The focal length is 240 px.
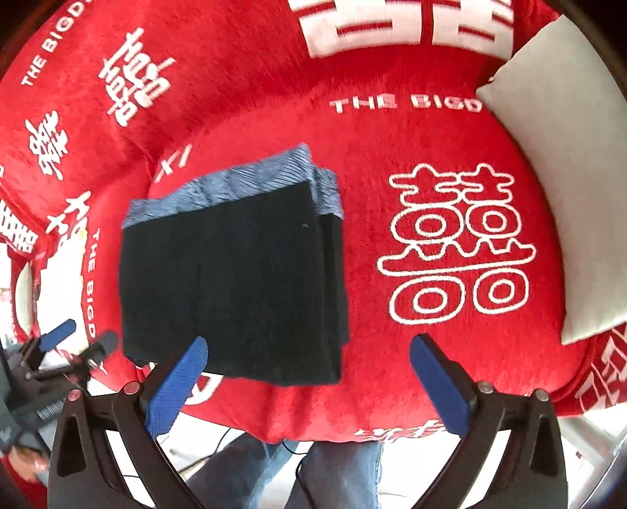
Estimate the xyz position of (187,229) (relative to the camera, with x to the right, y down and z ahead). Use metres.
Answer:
(-0.114, -0.032, 0.204)

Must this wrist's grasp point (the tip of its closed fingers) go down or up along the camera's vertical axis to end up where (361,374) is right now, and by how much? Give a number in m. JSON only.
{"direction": "down", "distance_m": 0.066}

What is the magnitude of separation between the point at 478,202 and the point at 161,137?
1.592 feet

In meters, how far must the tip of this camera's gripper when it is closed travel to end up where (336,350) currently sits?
0.04

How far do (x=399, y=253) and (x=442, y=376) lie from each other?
0.15 meters

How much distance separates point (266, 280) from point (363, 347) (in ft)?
0.35

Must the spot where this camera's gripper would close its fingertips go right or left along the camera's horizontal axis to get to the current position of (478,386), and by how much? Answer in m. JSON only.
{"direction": "right", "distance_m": 0.061}

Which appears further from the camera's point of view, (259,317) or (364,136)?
(364,136)

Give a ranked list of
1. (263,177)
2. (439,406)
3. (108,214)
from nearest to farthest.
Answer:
(439,406) < (263,177) < (108,214)

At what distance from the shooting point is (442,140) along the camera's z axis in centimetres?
22.4

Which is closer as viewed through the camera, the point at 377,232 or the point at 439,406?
the point at 439,406

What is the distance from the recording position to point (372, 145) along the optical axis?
0.24 meters

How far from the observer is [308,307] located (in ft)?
0.52

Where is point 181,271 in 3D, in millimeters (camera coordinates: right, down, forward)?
(-120, 7, 204)

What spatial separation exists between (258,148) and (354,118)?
0.13 m

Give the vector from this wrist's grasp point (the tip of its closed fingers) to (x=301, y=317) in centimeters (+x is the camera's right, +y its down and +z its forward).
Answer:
(-0.7, -0.1, 3.0)

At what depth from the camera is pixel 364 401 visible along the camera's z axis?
204 mm

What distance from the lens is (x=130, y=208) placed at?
0.22 metres

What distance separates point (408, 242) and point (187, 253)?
0.674 feet

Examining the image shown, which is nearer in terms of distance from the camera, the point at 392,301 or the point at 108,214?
the point at 392,301

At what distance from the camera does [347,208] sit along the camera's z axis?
0.24 metres

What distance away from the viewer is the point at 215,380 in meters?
0.25

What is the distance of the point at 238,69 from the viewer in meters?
0.24

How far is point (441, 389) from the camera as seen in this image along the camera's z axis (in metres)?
0.07

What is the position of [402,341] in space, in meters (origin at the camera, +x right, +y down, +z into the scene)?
(0.083, 0.069, 0.199)

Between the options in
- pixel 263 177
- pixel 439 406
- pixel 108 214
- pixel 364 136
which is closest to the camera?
pixel 439 406

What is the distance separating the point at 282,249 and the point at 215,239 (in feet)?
0.22
